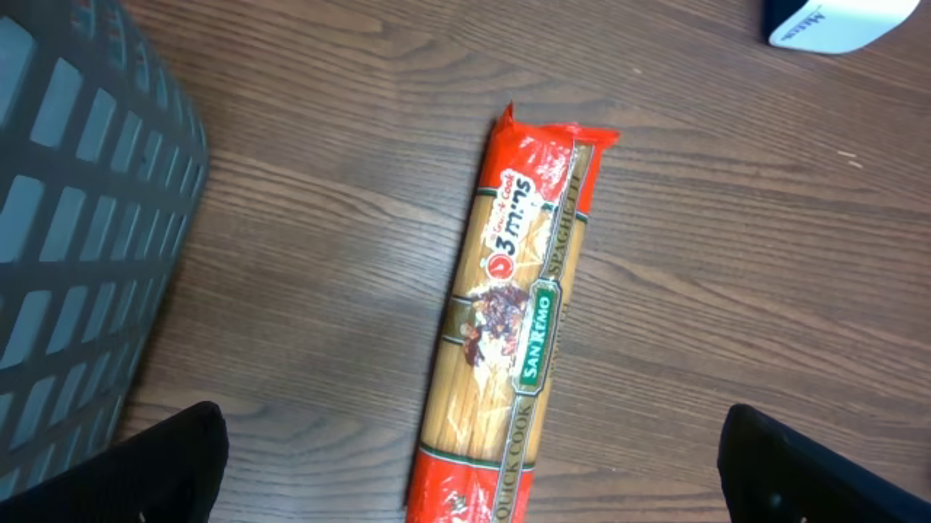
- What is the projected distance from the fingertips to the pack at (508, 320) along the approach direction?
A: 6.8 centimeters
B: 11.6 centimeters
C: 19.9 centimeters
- C
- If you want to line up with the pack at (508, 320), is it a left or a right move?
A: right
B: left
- A
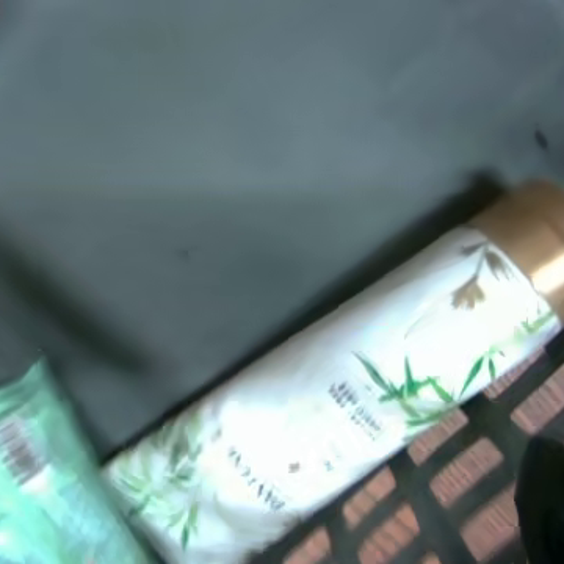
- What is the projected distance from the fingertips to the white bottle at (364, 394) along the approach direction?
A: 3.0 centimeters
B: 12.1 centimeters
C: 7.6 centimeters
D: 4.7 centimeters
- C
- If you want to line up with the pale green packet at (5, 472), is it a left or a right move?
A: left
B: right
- A
